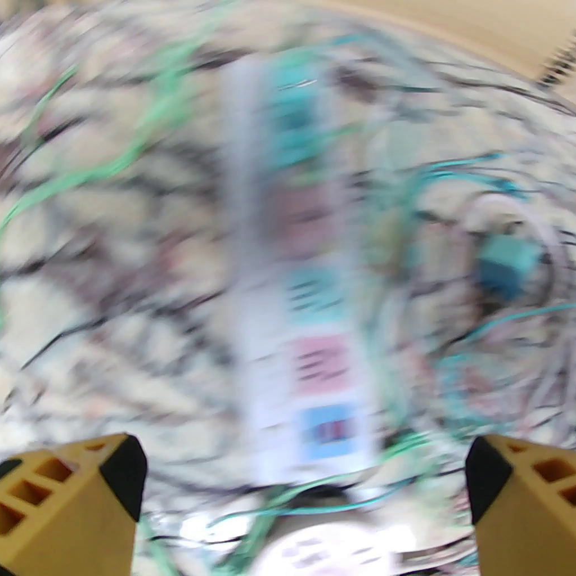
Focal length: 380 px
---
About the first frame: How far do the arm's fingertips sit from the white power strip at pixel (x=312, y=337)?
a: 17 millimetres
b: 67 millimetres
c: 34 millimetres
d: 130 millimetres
d
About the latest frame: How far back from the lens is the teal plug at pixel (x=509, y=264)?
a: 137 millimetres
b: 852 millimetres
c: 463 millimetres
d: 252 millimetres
d
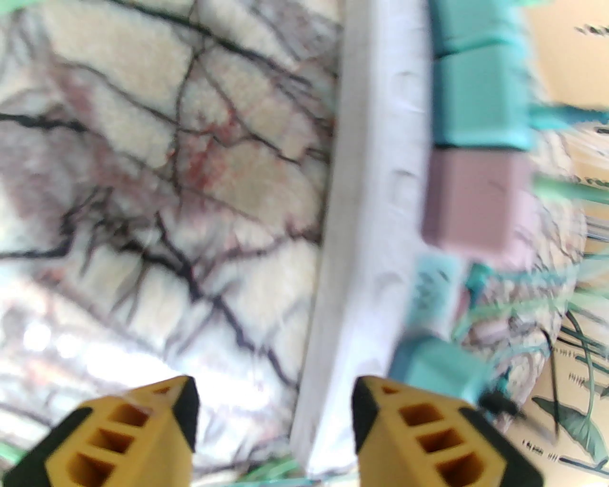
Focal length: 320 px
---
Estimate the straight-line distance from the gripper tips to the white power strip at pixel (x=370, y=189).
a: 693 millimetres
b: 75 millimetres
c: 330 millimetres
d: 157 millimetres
b
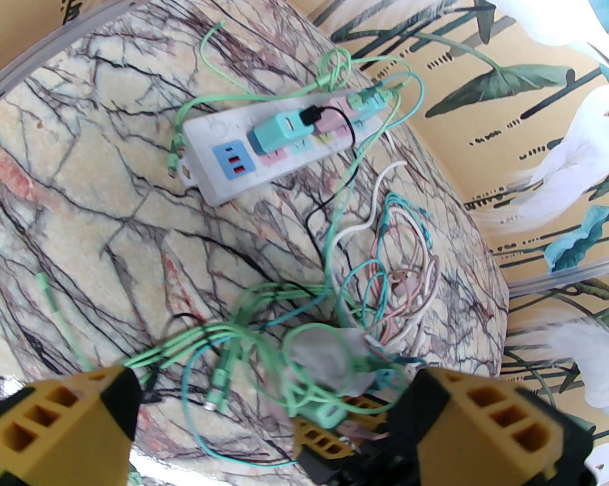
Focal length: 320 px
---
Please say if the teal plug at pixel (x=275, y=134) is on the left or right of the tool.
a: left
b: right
b
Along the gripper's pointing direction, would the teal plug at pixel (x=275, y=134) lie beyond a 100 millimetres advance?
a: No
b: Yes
b
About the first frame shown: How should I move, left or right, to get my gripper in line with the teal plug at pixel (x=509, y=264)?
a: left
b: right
b
